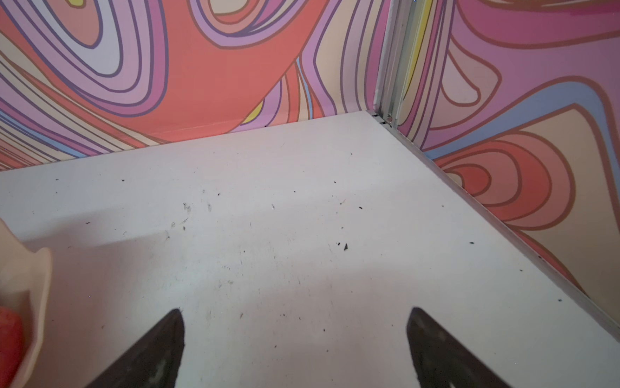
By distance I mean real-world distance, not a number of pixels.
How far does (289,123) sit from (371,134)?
0.448 feet

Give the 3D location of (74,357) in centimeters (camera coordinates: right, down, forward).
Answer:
(-16.5, 10.7, 15.7)

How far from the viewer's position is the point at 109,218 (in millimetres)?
252

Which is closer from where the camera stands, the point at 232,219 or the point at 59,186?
the point at 232,219

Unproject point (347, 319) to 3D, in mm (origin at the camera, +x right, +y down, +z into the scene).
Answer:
(27, 87, 183)

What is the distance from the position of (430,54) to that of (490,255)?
11.19 inches

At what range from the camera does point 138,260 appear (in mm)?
215

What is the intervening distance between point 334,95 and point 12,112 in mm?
502

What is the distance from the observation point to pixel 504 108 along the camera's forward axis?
27.9 cm

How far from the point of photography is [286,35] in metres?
0.357

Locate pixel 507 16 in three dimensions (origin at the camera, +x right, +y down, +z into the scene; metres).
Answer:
(0.203, -0.173, 0.255)

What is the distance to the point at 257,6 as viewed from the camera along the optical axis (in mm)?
327

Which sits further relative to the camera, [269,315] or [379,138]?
[379,138]

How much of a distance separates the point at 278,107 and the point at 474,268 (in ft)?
1.156

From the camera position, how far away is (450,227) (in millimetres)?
244

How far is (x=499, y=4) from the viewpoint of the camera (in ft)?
0.850

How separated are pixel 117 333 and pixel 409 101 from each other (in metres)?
0.482

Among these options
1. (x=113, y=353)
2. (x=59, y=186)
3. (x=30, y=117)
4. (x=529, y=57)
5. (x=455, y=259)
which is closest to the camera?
(x=113, y=353)

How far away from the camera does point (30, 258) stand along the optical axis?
0.152 m

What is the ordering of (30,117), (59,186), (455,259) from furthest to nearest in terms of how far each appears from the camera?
(30,117) → (59,186) → (455,259)

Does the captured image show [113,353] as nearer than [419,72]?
Yes

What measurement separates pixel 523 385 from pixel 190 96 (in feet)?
1.530

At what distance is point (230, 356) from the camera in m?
0.164
